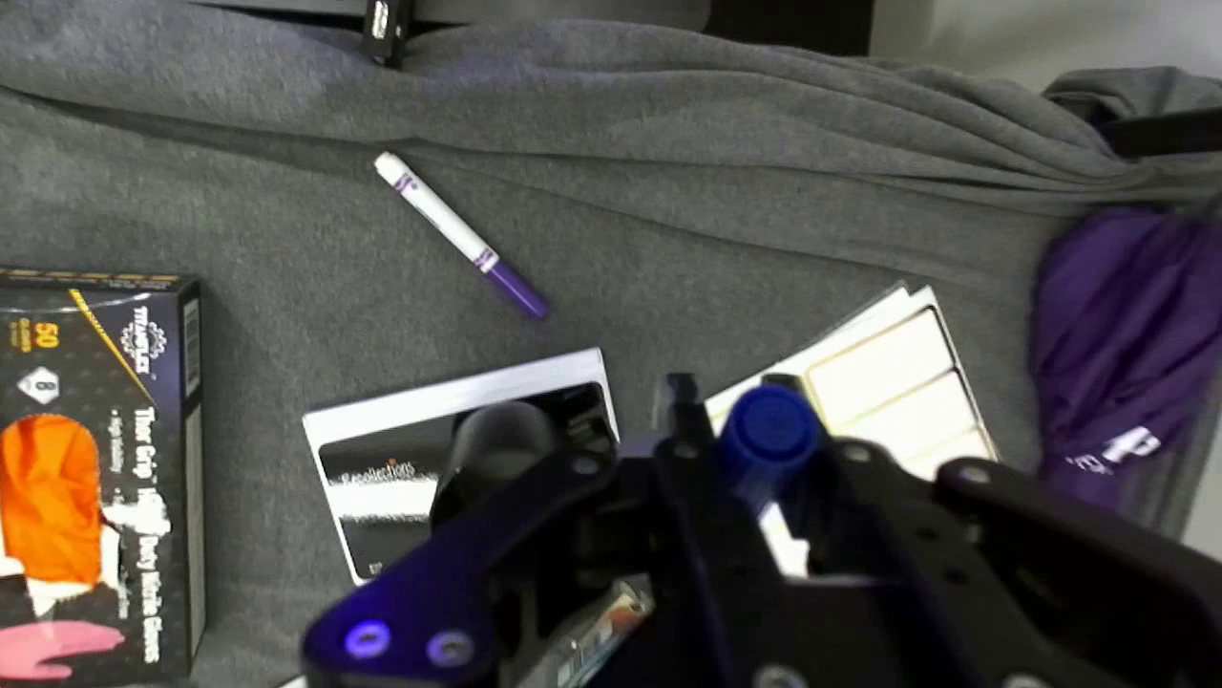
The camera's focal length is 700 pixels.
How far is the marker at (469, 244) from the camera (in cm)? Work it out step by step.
Actual span: about 13.7 cm
Edges: (379, 156), (543, 316)
Span in pixels = sqrt((543 - 379)^2 + (316 - 156)^2) = 229 px
Distance = focal length * actual span / span in pixels = 700 * 13.7 / 229 = 41.9 cm
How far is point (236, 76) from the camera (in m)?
0.385
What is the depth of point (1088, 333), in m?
0.453
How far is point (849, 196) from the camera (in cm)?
45.8
